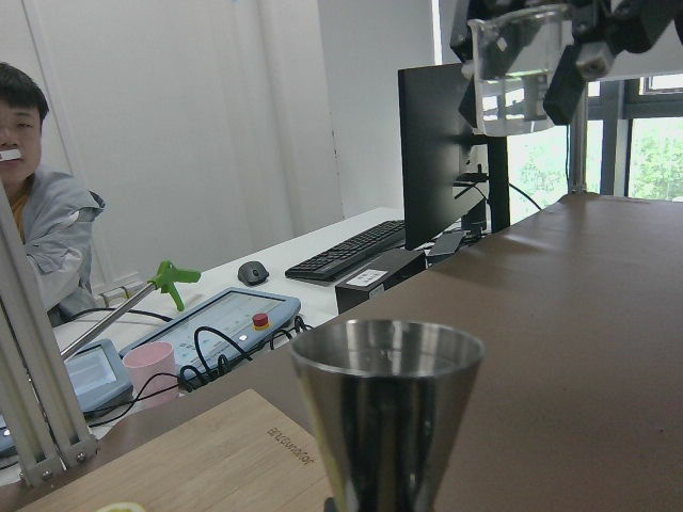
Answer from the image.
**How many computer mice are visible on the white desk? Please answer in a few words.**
One computer mouse.

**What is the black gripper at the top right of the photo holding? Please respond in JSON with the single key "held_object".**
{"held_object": "clear glass beaker"}

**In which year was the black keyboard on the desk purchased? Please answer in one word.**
Unknown

**please estimate depth for the seated person at pixel (37, 224)
Report lengths in metres. No need to be exact.**
It's roughly 1.2 meters from the lens.

